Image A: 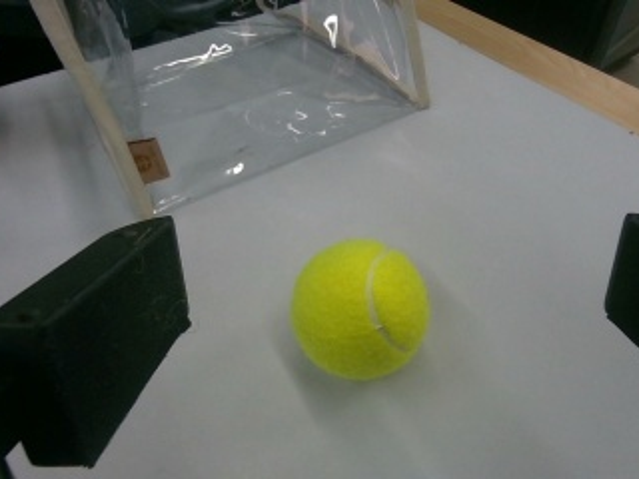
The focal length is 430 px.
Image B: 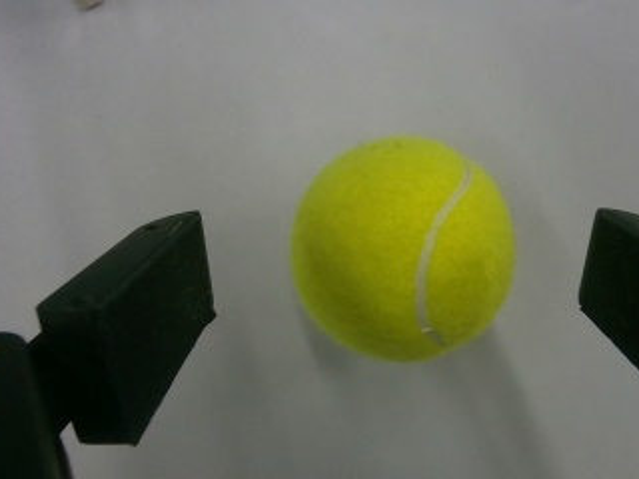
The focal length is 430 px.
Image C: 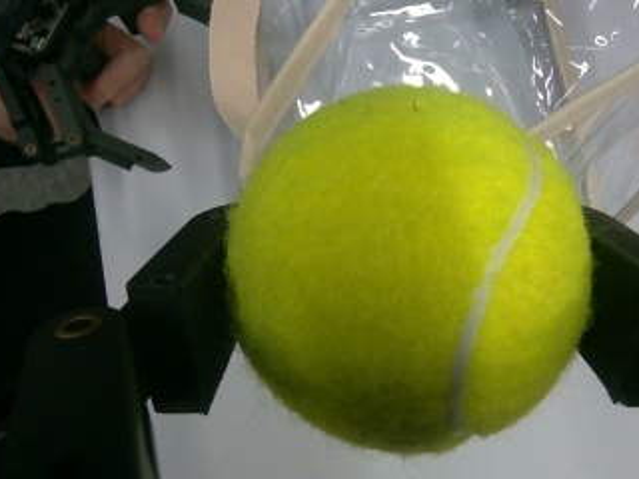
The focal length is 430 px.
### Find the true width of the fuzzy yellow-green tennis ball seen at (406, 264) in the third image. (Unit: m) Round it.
Something like 0.07 metres.

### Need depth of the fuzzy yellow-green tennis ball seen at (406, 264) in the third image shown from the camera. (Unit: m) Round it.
Approximately 0.06 metres.

